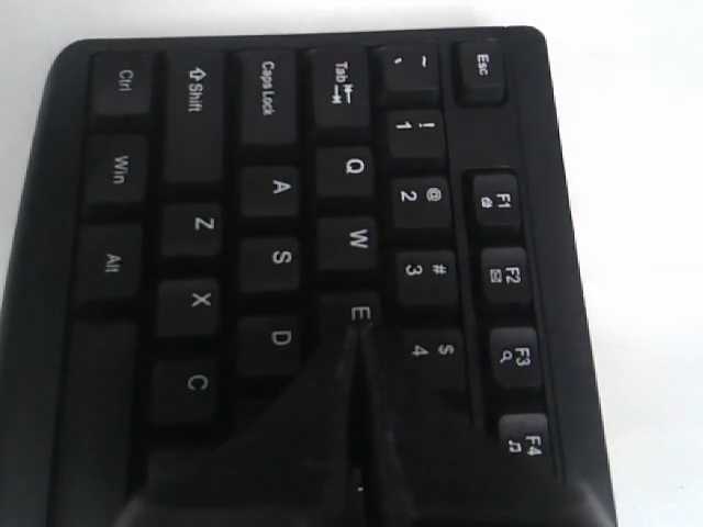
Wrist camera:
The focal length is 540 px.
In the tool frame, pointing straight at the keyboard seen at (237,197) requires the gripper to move up.
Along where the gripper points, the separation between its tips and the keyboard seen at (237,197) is 3 centimeters.
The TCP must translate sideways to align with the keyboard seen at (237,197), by 3 centimeters to the left.
